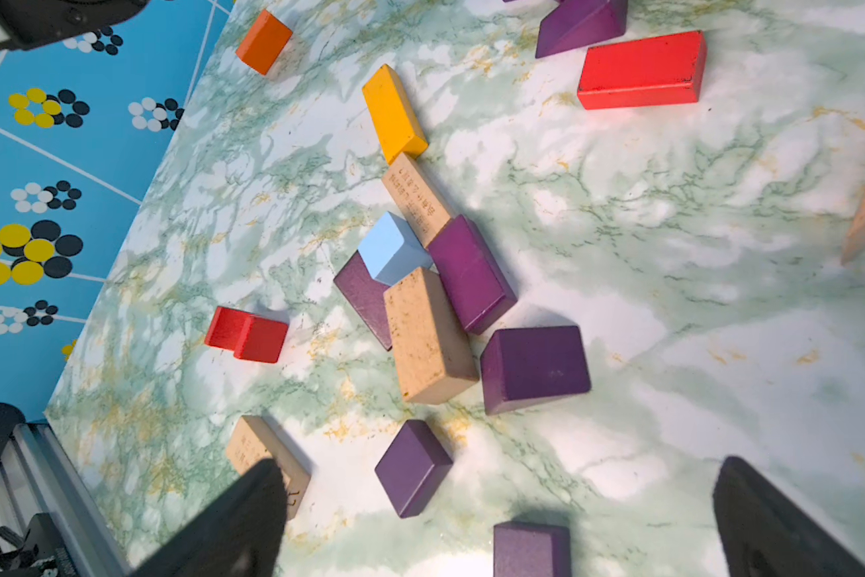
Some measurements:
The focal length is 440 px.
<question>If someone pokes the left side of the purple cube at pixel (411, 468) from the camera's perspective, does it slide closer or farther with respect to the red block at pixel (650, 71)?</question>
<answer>Closer</answer>
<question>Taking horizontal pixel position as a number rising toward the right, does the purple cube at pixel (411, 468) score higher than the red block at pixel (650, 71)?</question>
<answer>No</answer>
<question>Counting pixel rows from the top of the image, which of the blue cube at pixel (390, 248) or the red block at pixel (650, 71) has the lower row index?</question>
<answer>The red block</answer>
